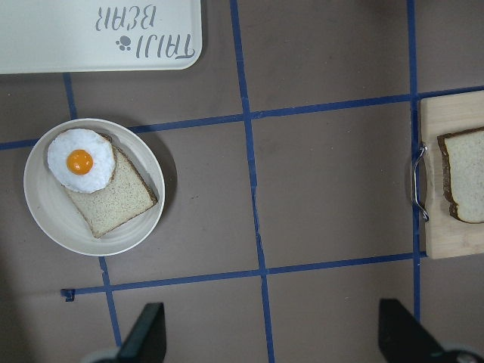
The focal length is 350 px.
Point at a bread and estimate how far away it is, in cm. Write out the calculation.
Pixel: (461, 147)
Edges: (460, 131), (460, 220)
Apparent size = 220 − 131 = 89 px
Physical size ≈ 12.6 cm
Depth = focal length × physical size ÷ apparent size = 350 × 12.6 ÷ 89 = 49.6 cm
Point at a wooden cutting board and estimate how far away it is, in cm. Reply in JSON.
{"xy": [451, 237], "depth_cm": 51.8}
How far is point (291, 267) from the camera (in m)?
0.544
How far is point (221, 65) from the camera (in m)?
0.487
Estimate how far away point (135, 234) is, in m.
0.518
